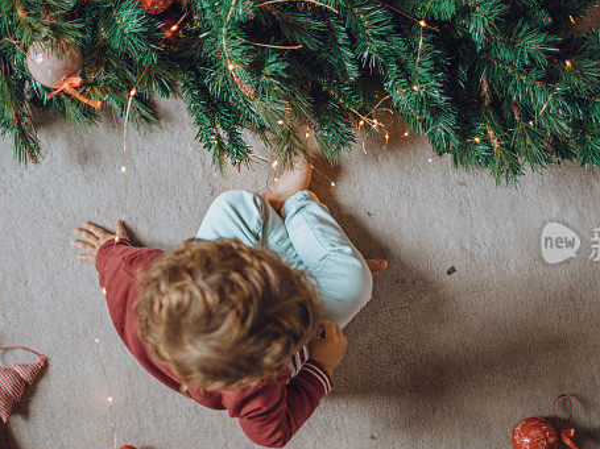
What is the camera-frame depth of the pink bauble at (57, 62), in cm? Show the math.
Opposite edges: (26, 64), (82, 64)
Actual span across the line of sight ≈ 8.6 cm
Apparent span = 82 - 26 = 56 px
Focal length ≈ 590 px
Distance = focal length * actual span / apparent span = 590 * 8.6 / 56 = 90.6 cm
